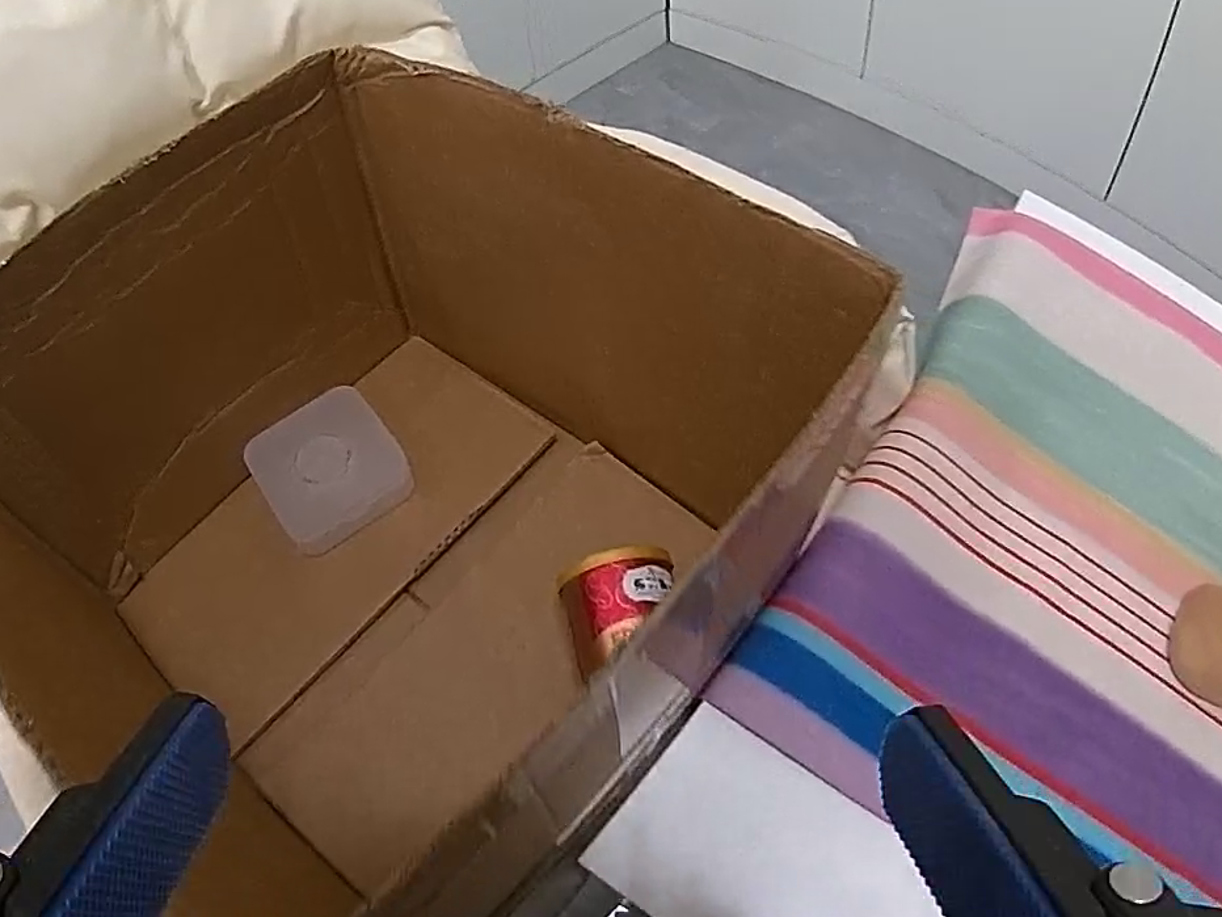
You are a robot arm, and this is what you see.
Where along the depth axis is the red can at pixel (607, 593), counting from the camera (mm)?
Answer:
362 mm
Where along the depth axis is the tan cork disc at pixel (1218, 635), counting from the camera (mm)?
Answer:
309 mm
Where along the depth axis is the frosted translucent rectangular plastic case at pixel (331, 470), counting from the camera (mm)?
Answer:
439 mm
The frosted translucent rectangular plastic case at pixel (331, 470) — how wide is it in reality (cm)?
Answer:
8.0 cm
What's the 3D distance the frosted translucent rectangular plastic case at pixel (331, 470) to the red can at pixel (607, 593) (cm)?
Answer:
17.6 cm
